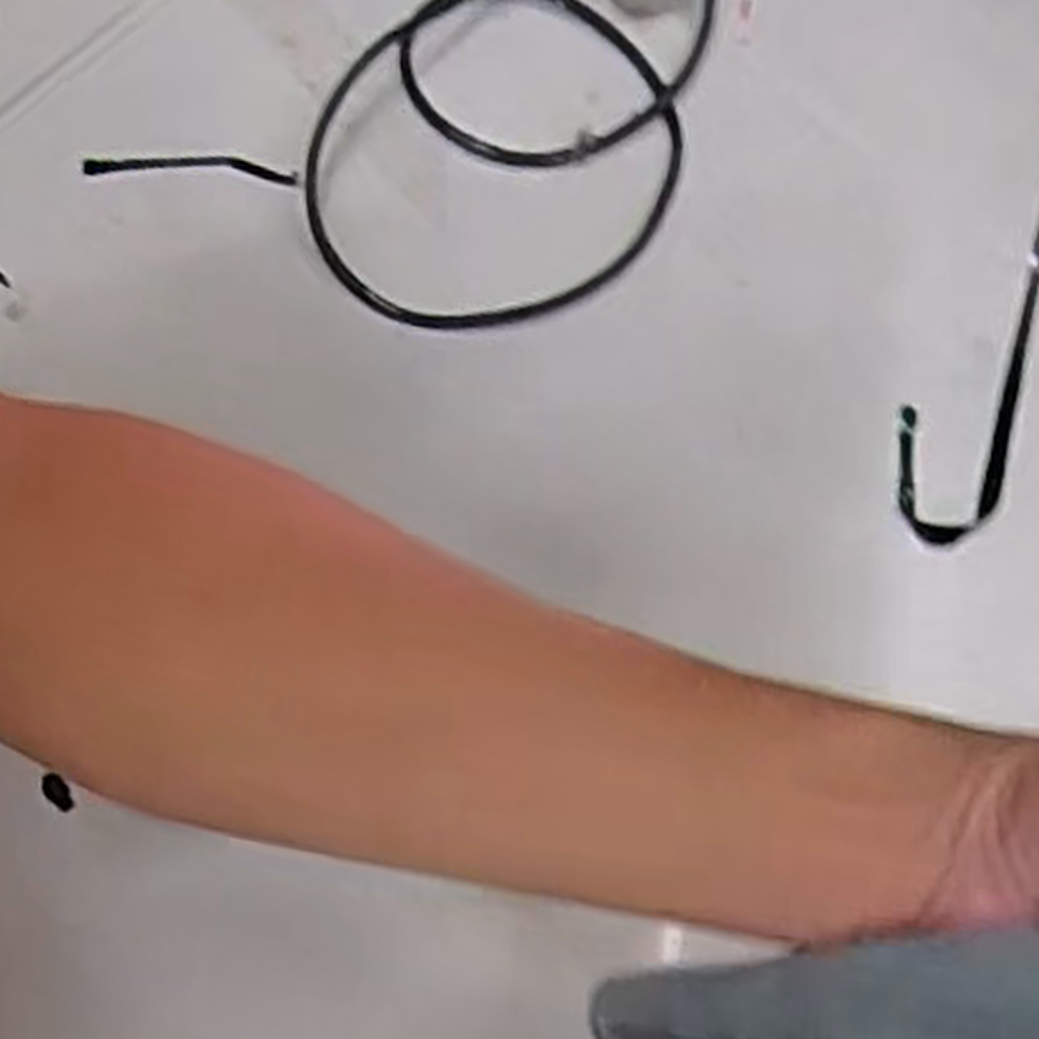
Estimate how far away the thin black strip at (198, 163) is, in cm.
71.5
